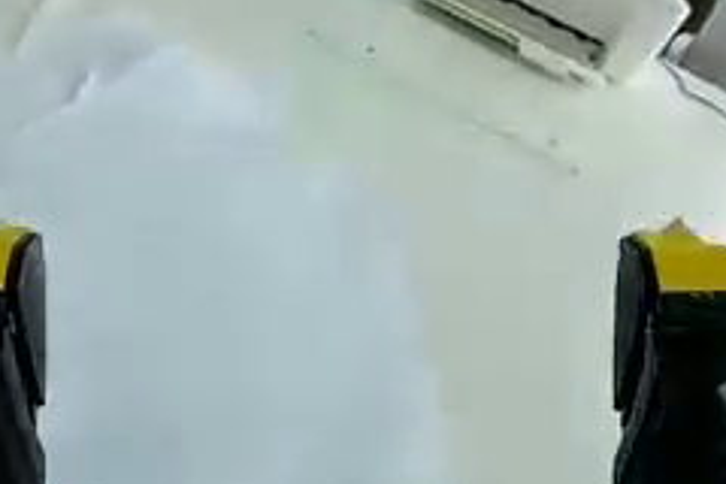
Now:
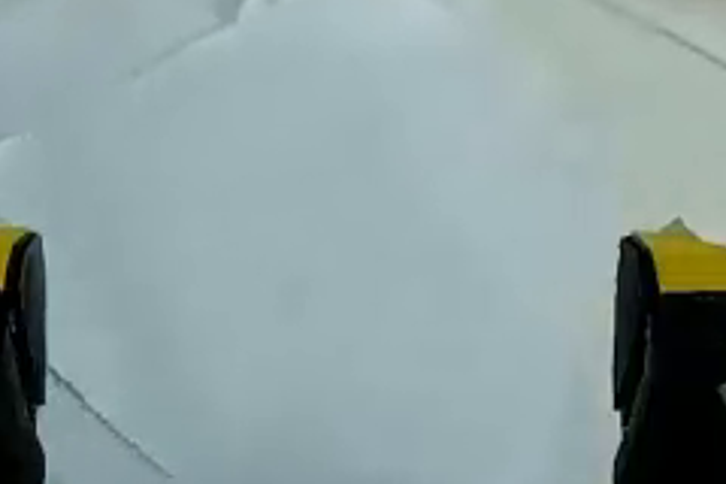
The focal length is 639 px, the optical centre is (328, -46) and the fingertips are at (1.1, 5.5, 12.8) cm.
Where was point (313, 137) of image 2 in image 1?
[134, 200]
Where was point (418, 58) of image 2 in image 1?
[230, 139]
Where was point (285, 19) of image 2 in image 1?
[119, 100]
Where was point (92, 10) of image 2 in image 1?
out of view
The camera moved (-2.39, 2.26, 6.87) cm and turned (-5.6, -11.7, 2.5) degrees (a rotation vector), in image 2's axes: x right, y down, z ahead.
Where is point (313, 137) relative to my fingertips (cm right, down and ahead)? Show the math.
Match in image 1: (134, 200)
Lens distortion: too large to triangulate
Depth by eye ≈ 25.7 cm
Right of the camera ≈ -0.7 cm
Down from the camera ≈ 7.6 cm
From the fingertips = (right, down, depth) - fingertips = (-0.7, 7.6, 25.7) - (1.1, 5.5, 12.8) = (-1.8, 2.1, 12.9) cm
If I closed now, would that point be between the fingertips? no
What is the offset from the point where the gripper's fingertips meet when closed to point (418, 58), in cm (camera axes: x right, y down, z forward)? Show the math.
Match in image 1: (230, 139)
Lens distortion: too large to triangulate
Depth by eye ≈ 33.1 cm
Right of the camera = (x - centre x) * depth / focal length = (418 - 328) * 33.1 / 639 = 4.7 cm
Down from the camera = (y - centre y) * depth / focal length = (58 - (-46)) * 33.1 / 639 = 5.4 cm
From the fingertips = (right, down, depth) - fingertips = (4.7, 5.4, 33.1) - (1.1, 5.5, 12.8) = (3.6, -0.1, 20.3) cm
If I closed now, would that point be between the fingertips? no
